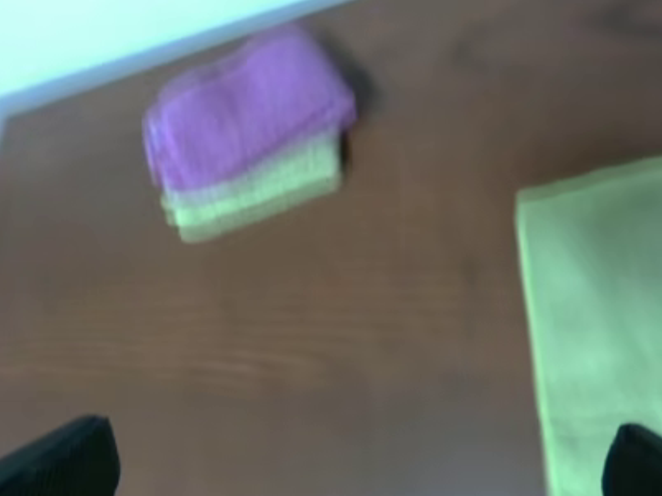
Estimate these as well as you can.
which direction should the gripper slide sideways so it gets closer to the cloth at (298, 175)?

left

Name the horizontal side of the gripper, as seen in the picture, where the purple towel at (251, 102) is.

left

